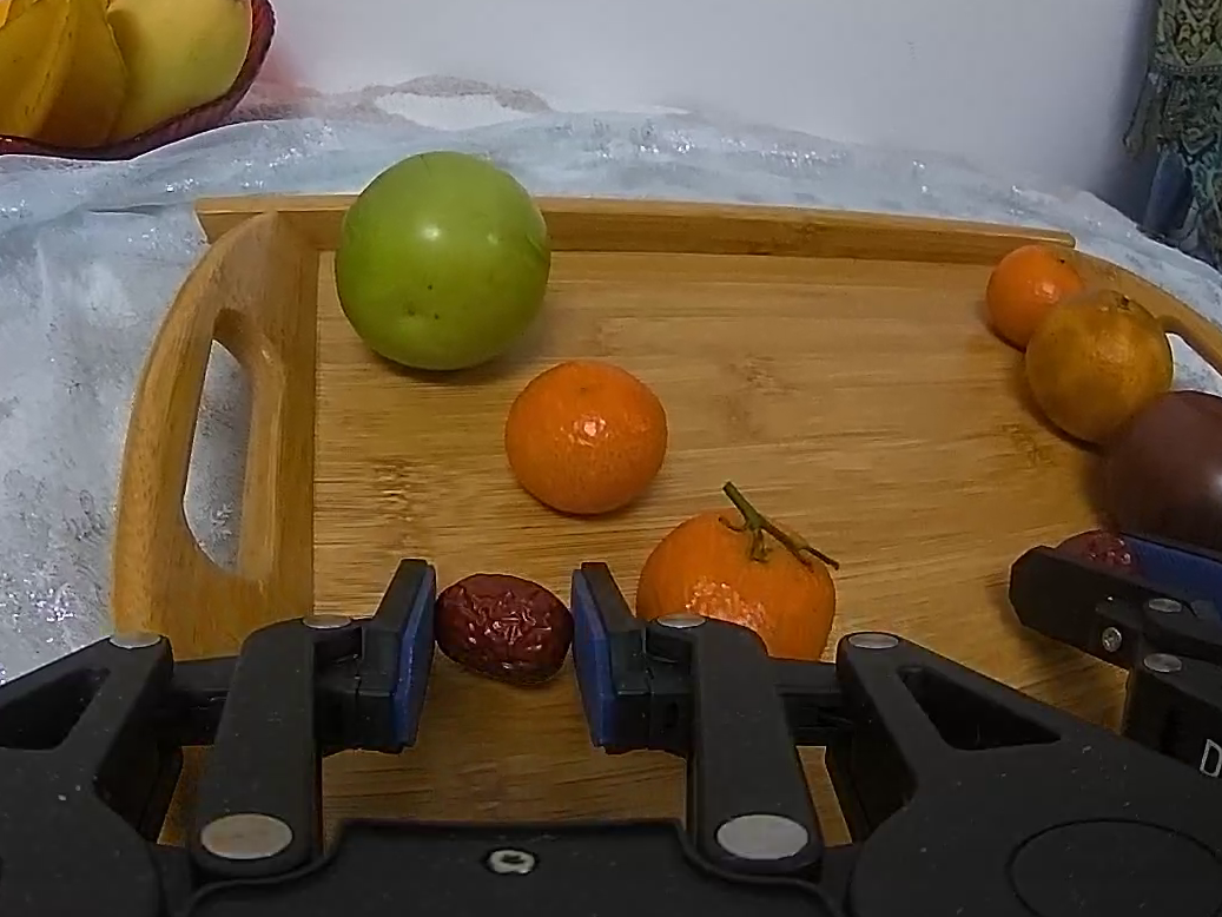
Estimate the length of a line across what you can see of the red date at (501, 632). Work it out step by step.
True size ≈ 2.0 cm
Endpoints: (489, 678), (517, 576)
Size in the image = √((517 − 489)² + (678 − 576)²) = 106 px
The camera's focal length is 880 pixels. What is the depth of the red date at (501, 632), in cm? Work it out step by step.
Depth = focal length × true size / size in the image = 880 × 2.0 / 106 = 16.6 cm
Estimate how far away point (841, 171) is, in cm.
47.3
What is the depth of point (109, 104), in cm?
36.8
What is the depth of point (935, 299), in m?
0.319
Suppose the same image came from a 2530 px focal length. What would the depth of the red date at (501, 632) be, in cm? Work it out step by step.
Depth = focal length × true size / size in the image = 2530 × 2.0 / 106 = 47.7 cm
